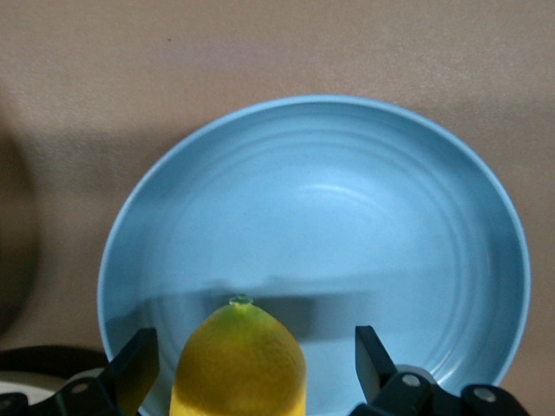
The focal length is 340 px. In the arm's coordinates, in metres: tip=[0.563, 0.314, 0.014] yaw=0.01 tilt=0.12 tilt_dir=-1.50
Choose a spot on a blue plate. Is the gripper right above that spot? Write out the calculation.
Blue plate: pixel (347, 191)
Going straight down, the gripper lands at: (257, 331)
Gap right in the image ≈ 0.044 m
Gap up in the image ≈ 0.067 m
Image right, in the arm's axes = (cos(yaw), sin(yaw)) = (cos(0.01), sin(0.01)) = (1.000, 0.010)
Image up, in the arm's axes = (-sin(yaw), cos(yaw)) = (-0.010, 1.000)
Move = gap right × image right + gap up × image up = 0.044 × (1.000, 0.010) + 0.067 × (-0.010, 1.000) = (0.043, 0.067) m
Goal = tip + move = (0.563, 0.314) + (0.043, 0.067) = (0.606, 0.381) m
Length of the move = √(0.043² + 0.067²) = 0.080 m
Lined up (within 0.02 m)? 0.080 ≥ 0.02, so no
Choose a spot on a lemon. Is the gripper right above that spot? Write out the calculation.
Lemon: pixel (240, 364)
Going straight down, the gripper lands at: (257, 331)
Gap right in the image ≈ -0.005 m
Gap up in the image ≈ 0.009 m (measured in the arm's xy plane; from this camera angle, the point appears below the landing spot)
Image right, in the arm's axes = (cos(yaw), sin(yaw)) = (cos(0.01), sin(0.01)) = (1.000, 0.010)
Image up, in the arm's axes = (-sin(yaw), cos(yaw)) = (-0.010, 1.000)
Move = gap right × image right + gap up × image up = -0.005 × (1.000, 0.010) + 0.009 × (-0.010, 1.000) = (-0.005, 0.009) m
Goal = tip + move = (0.563, 0.314) + (-0.005, 0.009) = (0.558, 0.323) m
Length of the move = √((-0.005)² + 0.009²) = 0.010 m
Lined up (within 0.02 m)? 0.010 < 0.02, so yes
